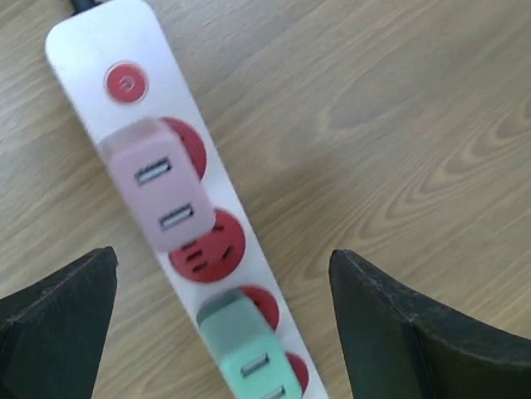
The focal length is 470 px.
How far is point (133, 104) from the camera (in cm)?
19.6
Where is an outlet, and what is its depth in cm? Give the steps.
Position in the image: (209, 259)
Edges: (185, 277), (241, 225)
Span in the image = √((241 − 185)² + (277 − 225)²) = 76 px
Actual span ≈ 3.5 cm
Depth = focal length × actual span ÷ span in the image = 470 × 3.5 ÷ 76 = 21.6 cm
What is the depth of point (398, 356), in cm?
9.0
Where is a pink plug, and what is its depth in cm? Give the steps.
Position in the image: (145, 156)
Edges: (126, 201), (192, 166)
Span in the image = √((192 − 126)² + (201 − 166)²) = 75 px
Actual span ≈ 2.5 cm
Depth = focal length × actual span ÷ span in the image = 470 × 2.5 ÷ 75 = 15.7 cm
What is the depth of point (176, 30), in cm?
22.0
